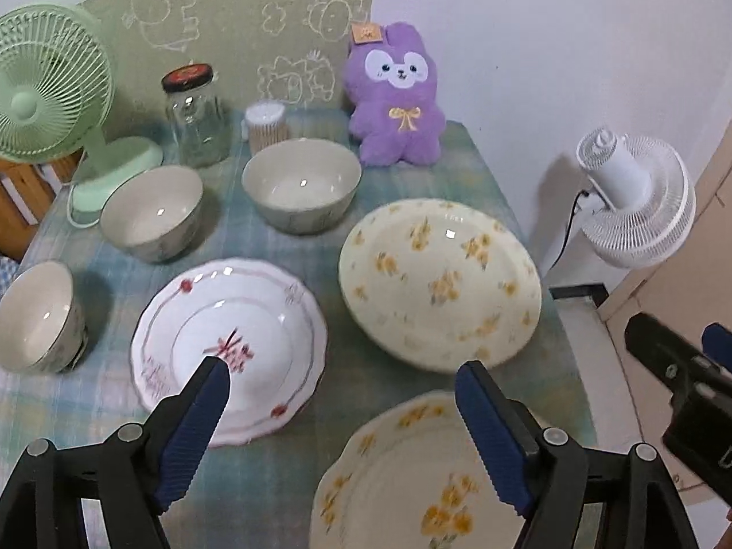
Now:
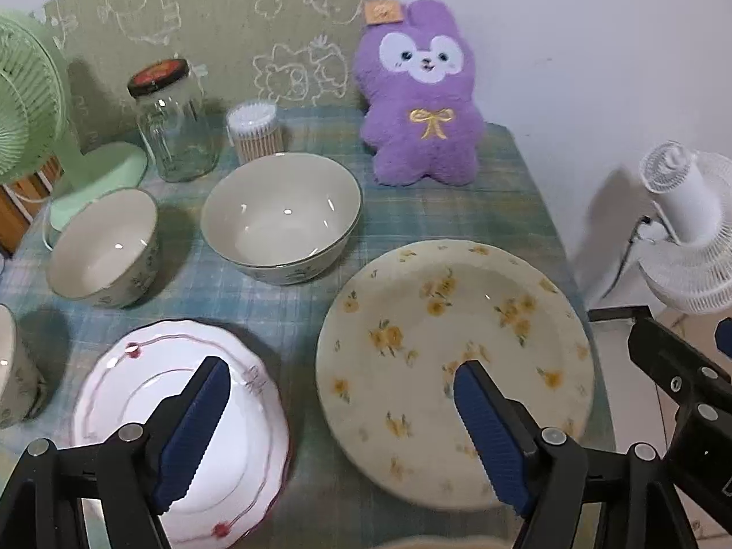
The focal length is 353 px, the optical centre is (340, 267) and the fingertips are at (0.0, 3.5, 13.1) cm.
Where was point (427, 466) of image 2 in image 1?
[429, 341]
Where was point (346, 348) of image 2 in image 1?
[359, 268]
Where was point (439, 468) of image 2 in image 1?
[437, 344]
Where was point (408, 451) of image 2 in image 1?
[413, 332]
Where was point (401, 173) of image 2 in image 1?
[382, 157]
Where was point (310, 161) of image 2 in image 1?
[320, 144]
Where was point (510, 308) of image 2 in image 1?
[472, 245]
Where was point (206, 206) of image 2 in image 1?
[242, 175]
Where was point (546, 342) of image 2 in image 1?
[502, 264]
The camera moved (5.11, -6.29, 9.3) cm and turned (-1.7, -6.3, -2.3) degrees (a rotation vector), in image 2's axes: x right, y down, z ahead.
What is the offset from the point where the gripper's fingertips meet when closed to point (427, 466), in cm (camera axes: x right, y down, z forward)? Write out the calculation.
In image 1: (429, 341)
Lens distortion: too large to triangulate
Estimated depth ≈ 18.7 cm
Right of the camera ≈ 5.4 cm
Down from the camera ≈ 12.2 cm
Offset = (right, down, depth) − fingertips = (5.4, 12.2, 18.7) − (0.0, 3.5, 13.1) = (5.4, 8.7, 5.6) cm
Between the fingers? no
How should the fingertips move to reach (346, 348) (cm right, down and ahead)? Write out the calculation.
In image 1: (359, 268)
Lens distortion: small
With the camera's turn undone = (359, 268) rotated by (1.7, 6.3, 2.3) degrees = (398, 259)
Shift in y = 259 − 348 = -89 px
Pixels from centre = 259 − 267 = -8 px
Depth = (focal length × move down − pixels from centre × move ahead) ÷ shift = (353 × (-6.29) − (-8) × 9.3) ÷ (-89) = (-2220.37 − (-74.4)) ÷ (-89) = -2145.97 ÷ (-89) = 24.1 cm
Right of the camera = (x − centre x) × depth ÷ focal length = (346 − 340) × 24.1 ÷ 353 = 0.4 cm
Down from the camera = (y − centre y) × depth ÷ focal length = (348 − 267) × 24.1 ÷ 353 = 5.5 cm
Offset = (right, down, depth) − fingertips = (0.4, 5.5, 24.1) − (0.0, 3.5, 13.1) = (0.4, 2.0, 11.0) cm
Between the fingers? no
